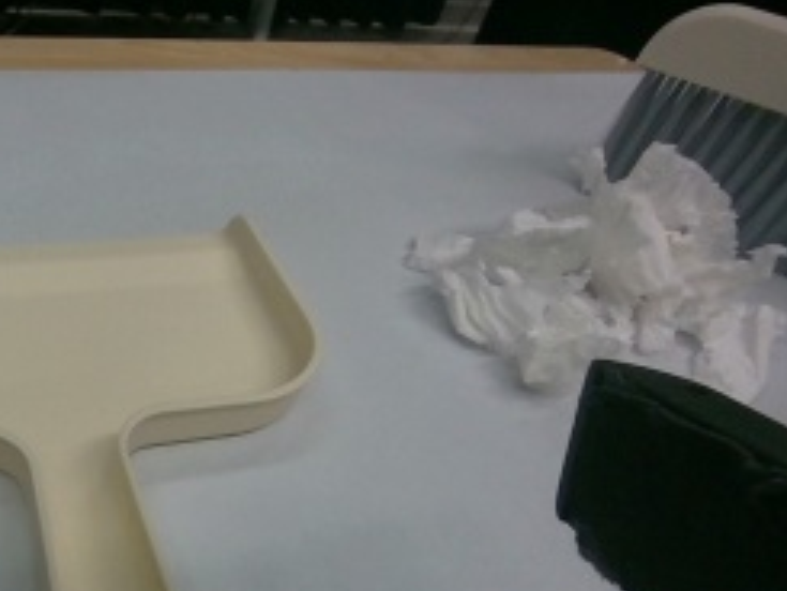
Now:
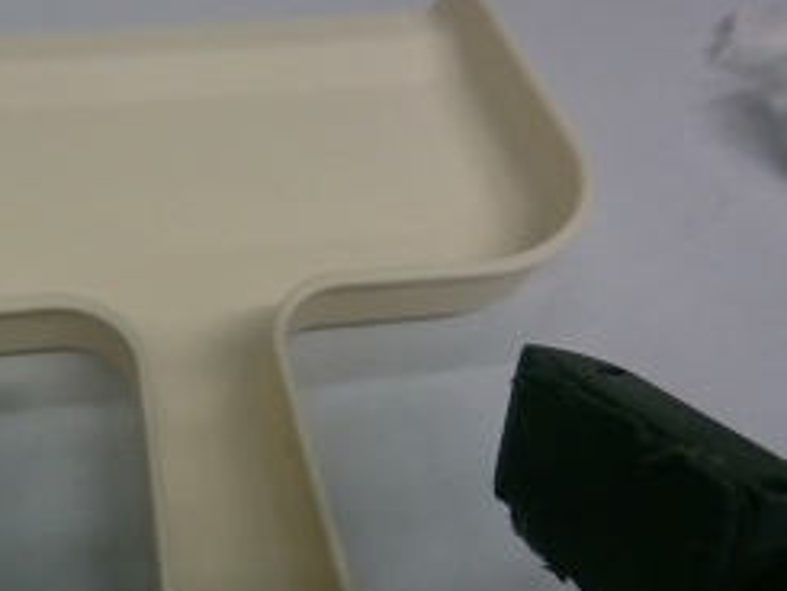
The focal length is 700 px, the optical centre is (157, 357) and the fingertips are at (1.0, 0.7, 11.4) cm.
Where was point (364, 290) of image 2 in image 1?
[181, 415]
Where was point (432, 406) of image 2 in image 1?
[233, 492]
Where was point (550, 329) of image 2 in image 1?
[309, 438]
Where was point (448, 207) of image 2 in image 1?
[237, 360]
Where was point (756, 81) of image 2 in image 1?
[430, 279]
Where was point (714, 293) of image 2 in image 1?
[412, 412]
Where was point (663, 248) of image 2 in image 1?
[379, 384]
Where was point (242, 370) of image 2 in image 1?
[102, 470]
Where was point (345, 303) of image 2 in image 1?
[169, 425]
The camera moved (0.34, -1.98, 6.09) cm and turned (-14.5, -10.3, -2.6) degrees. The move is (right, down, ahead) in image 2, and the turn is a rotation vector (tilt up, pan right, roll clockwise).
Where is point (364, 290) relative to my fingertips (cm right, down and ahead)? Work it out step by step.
In image 1: (181, 415)
Lens distortion: small
With the camera's turn undone = (181, 415) rotated by (14.5, 10.3, 2.6) degrees = (312, 239)
Parallax in x = 312 - 364 = -52 px
Pixels from centre = 312 - 157 = 155 px
Depth = (focal length × move right - pixels from centre × move ahead) / parallax = (700 × 0.34 - 155 × 6.09) / (-52) = (238 - 943.95) / (-52) = -705.95 / (-52) = 13.6 cm
Right of the camera = (x - centre x) × depth / focal length = (364 - 157) × 13.6 / 700 = 4.0 cm
Down from the camera = (y - centre y) × depth / focal length = (290 - 357) × 13.6 / 700 = -1.3 cm
From the fingertips = (right, down, depth) - fingertips = (4.0, -1.3, 13.6) - (1.0, 0.7, 11.4) = (3.0, -2.0, 2.2) cm
Is that point where the fingertips would close? no
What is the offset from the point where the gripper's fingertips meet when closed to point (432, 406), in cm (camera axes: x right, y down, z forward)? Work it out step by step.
In image 1: (233, 492)
Lens distortion: small
With the camera's turn undone = (233, 492) rotated by (14.5, 10.3, 2.6) degrees = (360, 321)
Parallax in y = 321 - 406 = -85 px
Pixels from centre = 321 - 357 = -36 px
Depth = (focal length × move down - pixels from centre × move ahead) / parallax = (700 × (-1.98) - (-36) × 6.09) / (-85) = (-1386 - (-219.24)) / (-85) = -1166.76 / (-85) = 13.7 cm
Right of the camera = (x - centre x) × depth / focal length = (432 - 157) × 13.7 / 700 = 5.4 cm
Down from the camera = (y - centre y) × depth / focal length = (406 - 357) × 13.7 / 700 = 1.0 cm
From the fingertips = (right, down, depth) - fingertips = (5.4, 1.0, 13.7) - (1.0, 0.7, 11.4) = (4.4, 0.3, 2.3) cm
Is that point where the fingertips would close? no
